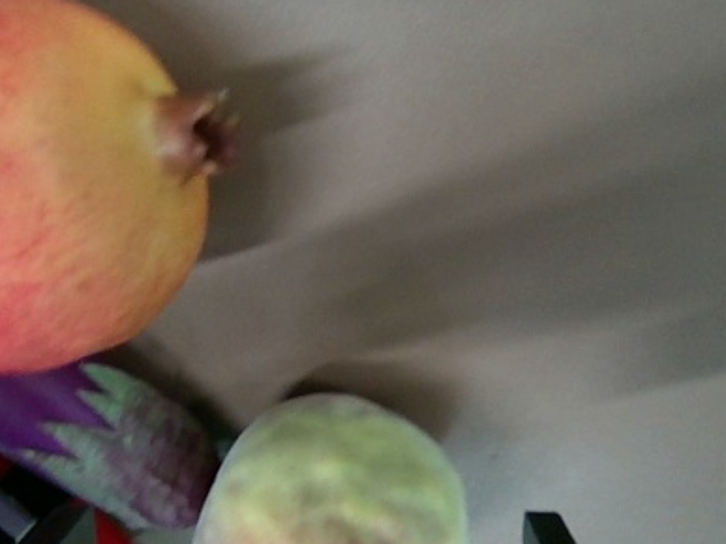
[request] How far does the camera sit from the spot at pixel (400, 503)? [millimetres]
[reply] 176 millimeters
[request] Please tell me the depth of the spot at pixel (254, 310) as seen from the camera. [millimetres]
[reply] 208 millimeters
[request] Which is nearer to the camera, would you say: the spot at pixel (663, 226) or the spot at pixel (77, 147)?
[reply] the spot at pixel (77, 147)
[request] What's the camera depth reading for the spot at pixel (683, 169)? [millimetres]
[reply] 169 millimeters
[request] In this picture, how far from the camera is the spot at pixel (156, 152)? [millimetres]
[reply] 136 millimeters
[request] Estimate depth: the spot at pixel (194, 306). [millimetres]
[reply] 210 millimeters
